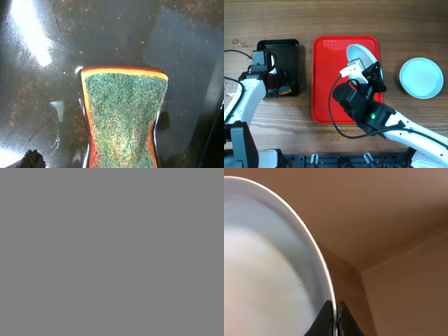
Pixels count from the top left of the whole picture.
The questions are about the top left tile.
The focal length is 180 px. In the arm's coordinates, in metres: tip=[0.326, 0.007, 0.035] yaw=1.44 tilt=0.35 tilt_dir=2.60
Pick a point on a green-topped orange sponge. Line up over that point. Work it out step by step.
Green-topped orange sponge: at (124, 126)
Spot straight below the gripper: (126, 145)
Gap right in the image ≈ -0.002 m
Gap up in the image ≈ 0.012 m
Image right, in the arm's axes = (cos(yaw), sin(yaw)) = (cos(1.44), sin(1.44)) = (0.130, 0.991)
Image up, in the arm's axes = (-sin(yaw), cos(yaw)) = (-0.991, 0.130)
Move = gap right · image right + gap up · image up = -0.002 · (0.130, 0.991) + 0.012 · (-0.991, 0.130) = (-0.012, 0.000) m
Target = tip + move = (0.326, 0.007) + (-0.012, 0.000) = (0.314, 0.007) m
Distance to move = √((-0.012)² + 0.000²) = 0.012 m
Lined up before the move (within 0.02 m)? 0.012 < 0.02, so yes
